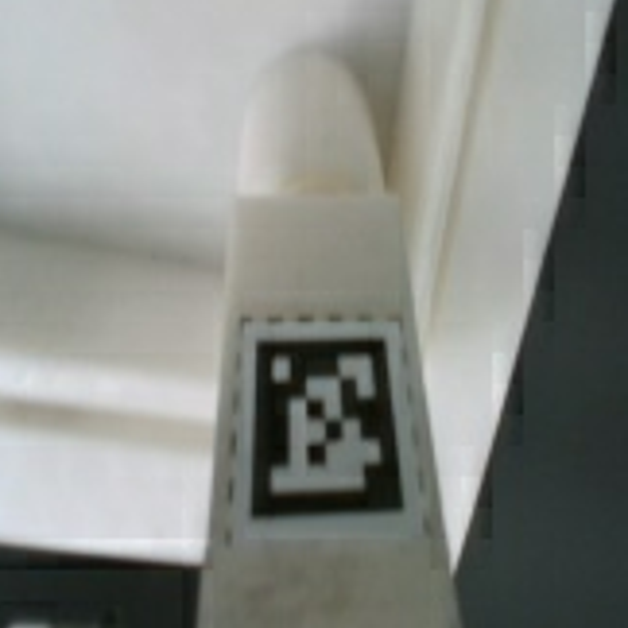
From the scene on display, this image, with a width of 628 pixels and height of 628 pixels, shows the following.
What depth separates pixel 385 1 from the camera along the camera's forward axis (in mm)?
137

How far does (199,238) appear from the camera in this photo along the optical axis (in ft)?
0.510

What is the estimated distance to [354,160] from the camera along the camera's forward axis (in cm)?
12.7

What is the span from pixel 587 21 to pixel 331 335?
0.059 m

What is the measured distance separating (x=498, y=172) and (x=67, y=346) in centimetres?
9.5

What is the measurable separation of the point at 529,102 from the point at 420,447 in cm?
5.2

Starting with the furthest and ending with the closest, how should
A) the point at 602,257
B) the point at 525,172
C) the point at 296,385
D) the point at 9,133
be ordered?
the point at 602,257
the point at 9,133
the point at 525,172
the point at 296,385

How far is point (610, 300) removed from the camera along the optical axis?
0.558 feet

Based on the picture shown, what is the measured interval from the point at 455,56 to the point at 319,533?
60 mm

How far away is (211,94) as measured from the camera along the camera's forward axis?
0.143 meters

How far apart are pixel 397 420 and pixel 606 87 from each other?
0.303 ft

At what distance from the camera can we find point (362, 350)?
0.314 feet

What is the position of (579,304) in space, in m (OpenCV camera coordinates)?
(0.075, -0.002, 0.170)

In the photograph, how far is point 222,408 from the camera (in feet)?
0.295

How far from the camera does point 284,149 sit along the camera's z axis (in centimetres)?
12.6

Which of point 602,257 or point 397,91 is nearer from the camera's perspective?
point 397,91

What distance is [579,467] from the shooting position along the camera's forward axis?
0.192 metres

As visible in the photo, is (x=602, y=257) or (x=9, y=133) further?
(x=602, y=257)

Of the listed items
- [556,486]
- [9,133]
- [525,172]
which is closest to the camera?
[525,172]

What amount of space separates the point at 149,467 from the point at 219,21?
0.060 m

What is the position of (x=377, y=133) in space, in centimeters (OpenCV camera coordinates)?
(1.5, -2.4, 14.8)

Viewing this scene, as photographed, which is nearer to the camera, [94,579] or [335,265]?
[335,265]

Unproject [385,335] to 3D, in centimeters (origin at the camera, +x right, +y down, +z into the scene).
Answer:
(1.1, 0.2, 9.7)
